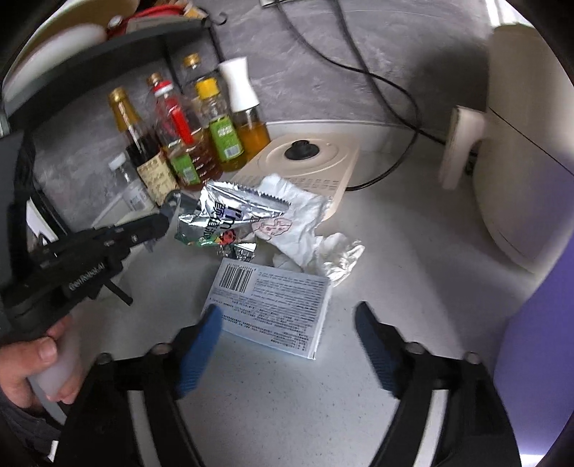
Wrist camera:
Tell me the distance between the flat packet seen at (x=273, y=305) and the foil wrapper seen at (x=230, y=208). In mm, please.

82 mm

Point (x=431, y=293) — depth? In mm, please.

167 mm

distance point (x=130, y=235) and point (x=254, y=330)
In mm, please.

119 mm

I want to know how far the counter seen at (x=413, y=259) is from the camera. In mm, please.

195 mm

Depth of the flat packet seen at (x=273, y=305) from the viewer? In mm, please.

168 mm

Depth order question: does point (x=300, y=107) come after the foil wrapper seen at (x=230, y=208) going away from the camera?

Yes

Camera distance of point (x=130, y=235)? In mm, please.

124 mm

